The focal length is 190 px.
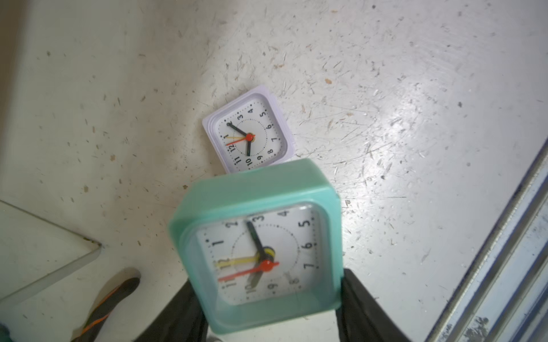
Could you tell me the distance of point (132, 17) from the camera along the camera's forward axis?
0.18 meters

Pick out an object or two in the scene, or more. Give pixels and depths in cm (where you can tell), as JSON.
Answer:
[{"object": "scratched white worktop", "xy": [386, 88], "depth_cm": 16.8}, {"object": "pale lilac square clock", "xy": [249, 133], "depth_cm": 15.5}, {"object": "glossy mint-green square clock", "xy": [254, 251]}]

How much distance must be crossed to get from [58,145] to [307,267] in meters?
0.27

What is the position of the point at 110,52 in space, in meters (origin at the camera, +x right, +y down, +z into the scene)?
(-0.156, -0.107, 0.182)

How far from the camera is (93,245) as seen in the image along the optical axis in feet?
0.66

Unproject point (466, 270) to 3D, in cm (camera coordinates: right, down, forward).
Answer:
(18.2, 8.8, 17.9)

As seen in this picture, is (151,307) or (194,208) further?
(151,307)

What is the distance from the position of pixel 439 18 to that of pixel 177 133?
0.820ft

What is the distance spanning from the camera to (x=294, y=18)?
6.63 inches

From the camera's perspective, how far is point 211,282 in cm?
8.1

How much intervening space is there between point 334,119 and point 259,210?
0.13m

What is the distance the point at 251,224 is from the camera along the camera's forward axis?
0.07m

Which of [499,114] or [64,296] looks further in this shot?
[64,296]

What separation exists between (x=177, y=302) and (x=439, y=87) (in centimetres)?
23.3

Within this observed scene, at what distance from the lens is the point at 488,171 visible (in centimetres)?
16.9

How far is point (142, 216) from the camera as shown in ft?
0.65

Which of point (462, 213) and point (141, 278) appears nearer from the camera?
point (462, 213)

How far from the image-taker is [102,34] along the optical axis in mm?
181
